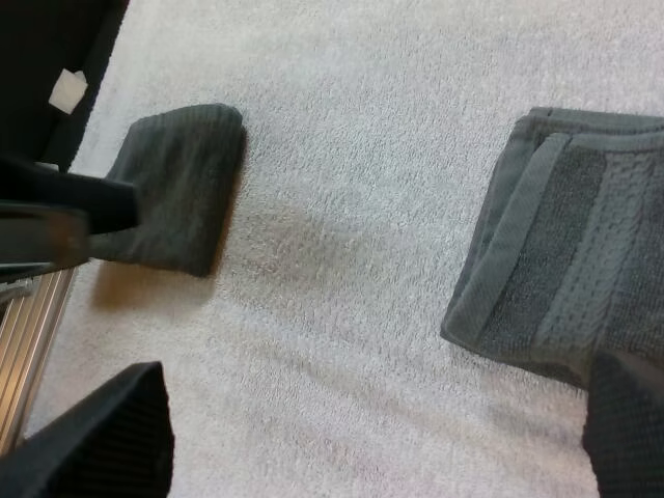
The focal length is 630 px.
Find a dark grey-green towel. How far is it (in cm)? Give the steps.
Position in the image: (178, 156)
Endpoints: (149, 266), (188, 106)
Span in the image = sqrt((188 - 149)**2 + (266 - 106)**2) = 165 px
True span ~ 14.7 cm
Distance from the camera = focal length * true span / span in the image = 630 * 14.7 / 165 = 56.1 cm
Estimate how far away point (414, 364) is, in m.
0.40
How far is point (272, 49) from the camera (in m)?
0.59
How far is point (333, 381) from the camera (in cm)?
42.4
